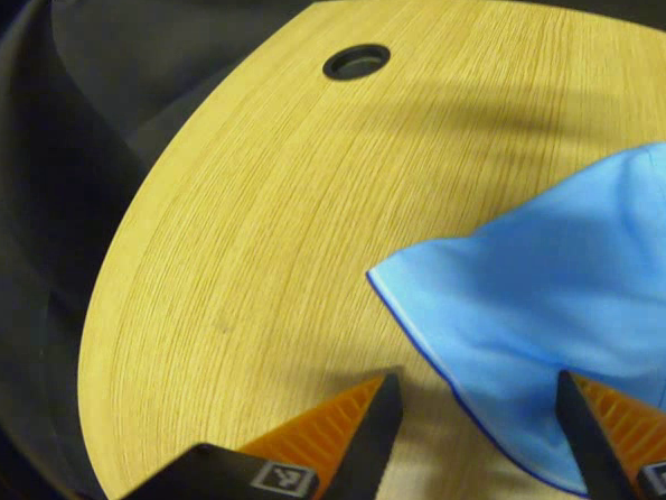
Prompt: hey which is further back, the spot at pixel column 608, row 53 or the spot at pixel column 289, row 465
Response: The spot at pixel column 608, row 53

Prompt: Which one is more distant from the lens: the spot at pixel column 525, row 139 or the spot at pixel column 270, row 129?
Response: The spot at pixel column 270, row 129

Prompt: Along the viewing direction, how far away is the spot at pixel column 592, row 229 in mm?
Response: Roughly 133 mm

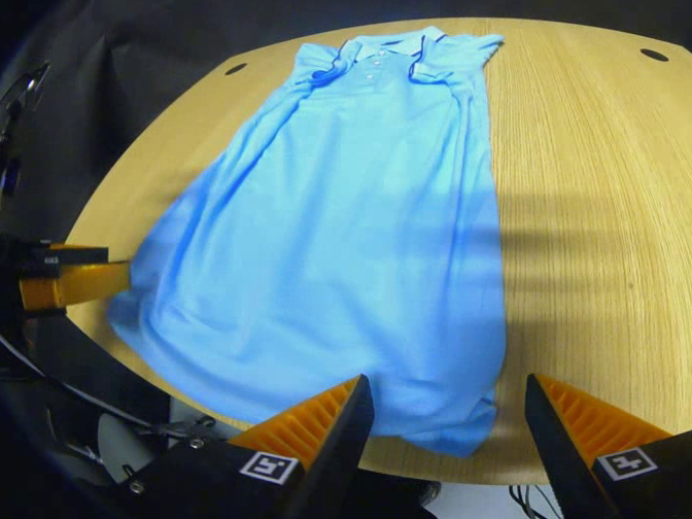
Prompt: hey which is further back, the spot at pixel column 222, row 122 or the spot at pixel column 324, row 306
Response: The spot at pixel column 222, row 122

Prompt: Which one is more distant from the lens: the spot at pixel column 549, row 263 or the spot at pixel column 253, row 139?
Response: The spot at pixel column 253, row 139

Prompt: Along the viewing direction, how far away is the spot at pixel column 591, row 79 in mm?
Response: Roughly 254 mm

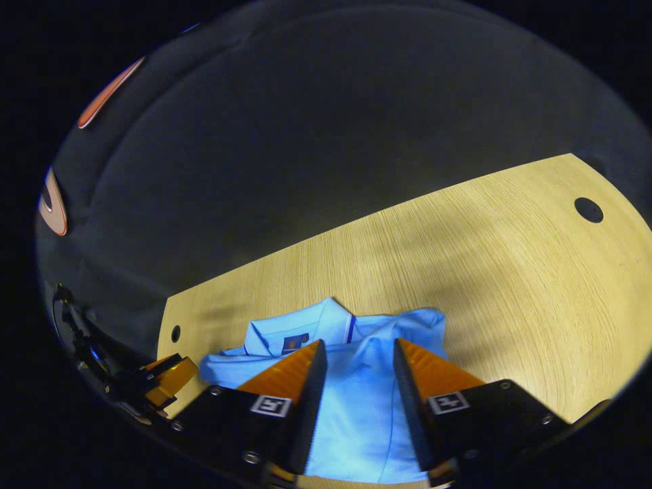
Prompt: hey which is further back, the spot at pixel column 365, row 382 or the spot at pixel column 308, row 337
Response: The spot at pixel column 308, row 337

Prompt: Which one is more distant from the lens: the spot at pixel column 272, row 134 or the spot at pixel column 305, row 329?
Response: The spot at pixel column 305, row 329

Prompt: Along the viewing direction, how far away is the spot at pixel column 379, row 104 in mm?
Response: Roughly 158 mm

